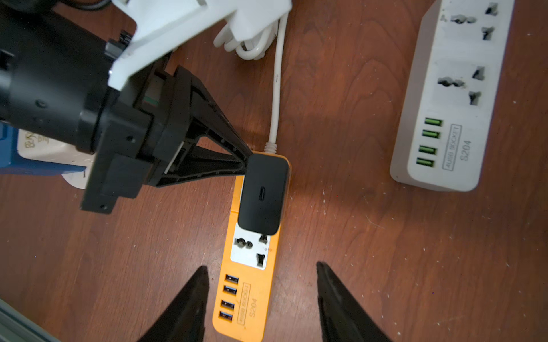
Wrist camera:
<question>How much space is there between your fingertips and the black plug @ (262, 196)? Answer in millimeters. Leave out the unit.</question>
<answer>44</answer>
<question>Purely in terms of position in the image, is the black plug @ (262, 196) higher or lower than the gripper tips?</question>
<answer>higher</answer>
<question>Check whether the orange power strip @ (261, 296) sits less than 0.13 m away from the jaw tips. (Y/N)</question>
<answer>Y</answer>
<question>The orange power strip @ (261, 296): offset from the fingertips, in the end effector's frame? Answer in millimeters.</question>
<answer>6 left, 80 down and 41 forward</answer>
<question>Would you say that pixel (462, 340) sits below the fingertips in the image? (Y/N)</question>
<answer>Y</answer>
